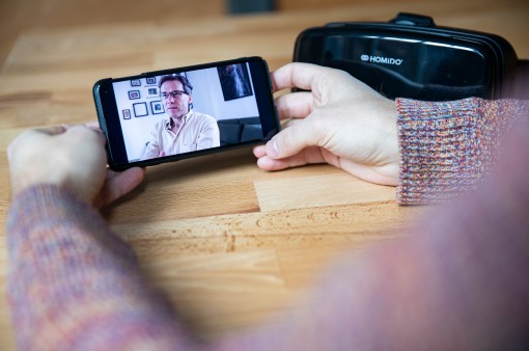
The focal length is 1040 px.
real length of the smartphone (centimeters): 14.5
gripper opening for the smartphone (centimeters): 7.3
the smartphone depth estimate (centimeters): 86.1
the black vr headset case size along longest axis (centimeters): 20.1
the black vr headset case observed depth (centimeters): 92.8
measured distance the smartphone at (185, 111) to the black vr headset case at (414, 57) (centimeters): 21.7
